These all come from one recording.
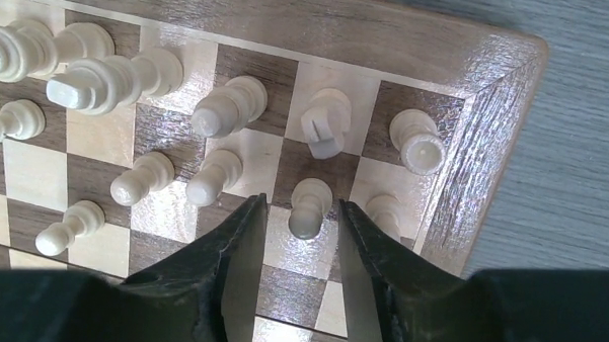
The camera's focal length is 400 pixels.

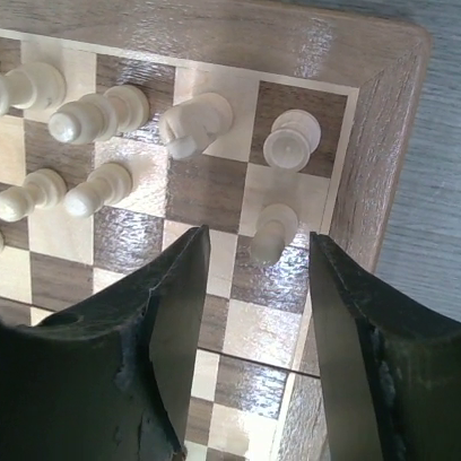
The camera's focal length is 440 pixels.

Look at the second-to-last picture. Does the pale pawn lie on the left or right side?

left

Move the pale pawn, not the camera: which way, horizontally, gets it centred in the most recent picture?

right

